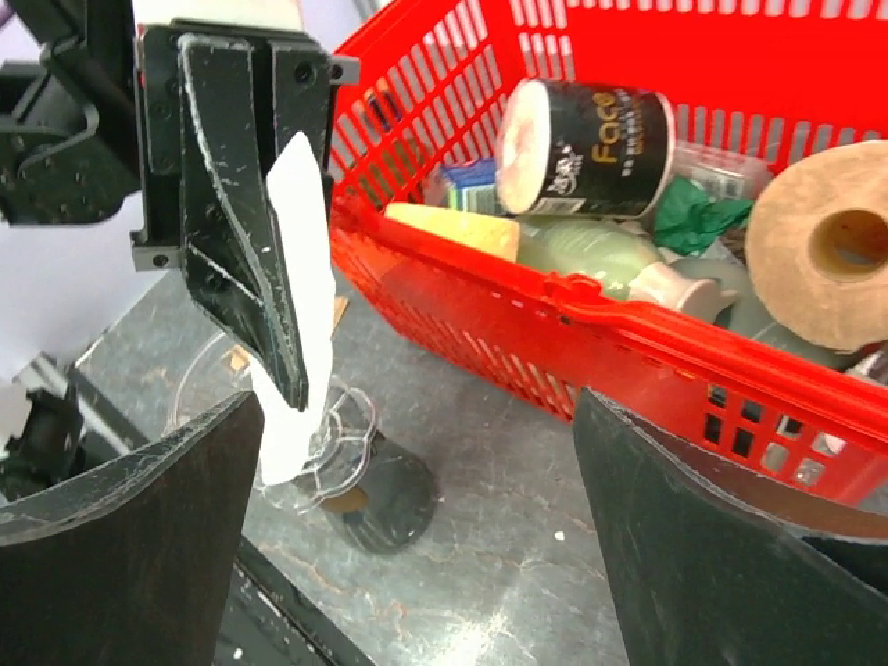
left or right of the gripper, the tape roll at (865, 243)? Reply in plain English.
Compared with the jaws, the tape roll at (865, 243) is off to the right.

Would a 11cm advance of the TCP along its approach vector fall short of the tape roll at (865, 243)? Answer yes or no.
Yes.

